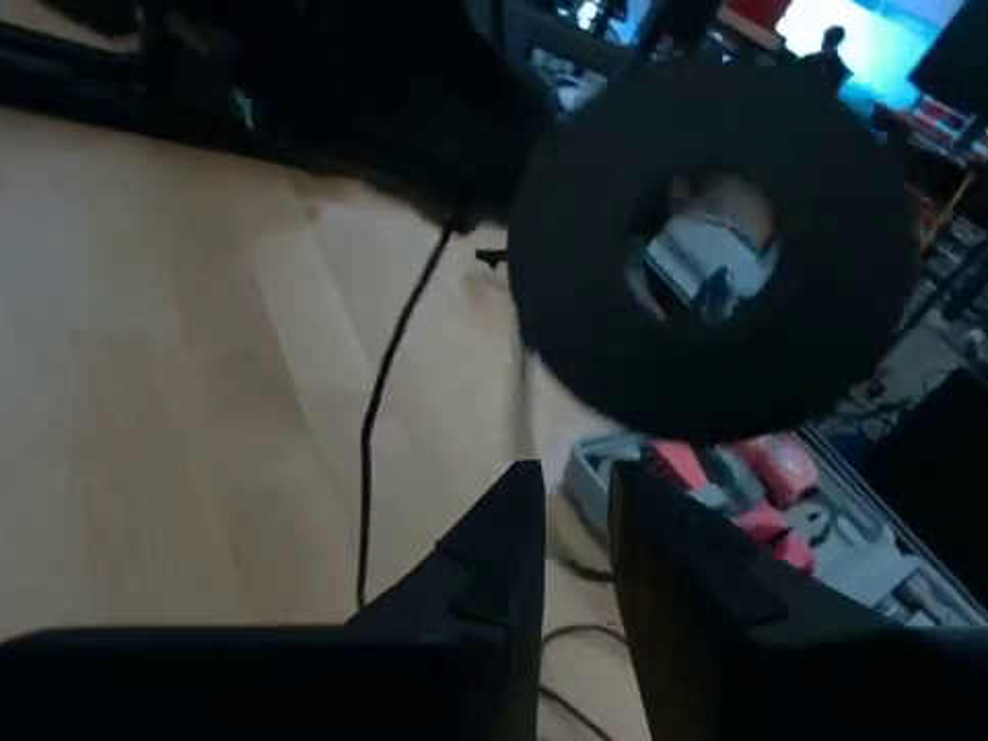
Q: Suppose a robot must pull the tool kit, not push it, so it ends up further off-centre in the image. Which side of the tool kit should the gripper hold, left or right?
A: right
Q: Suppose the tool kit gets flicked horizontally so it leaves the picture as soon as possible. Does it go left or right?
A: right
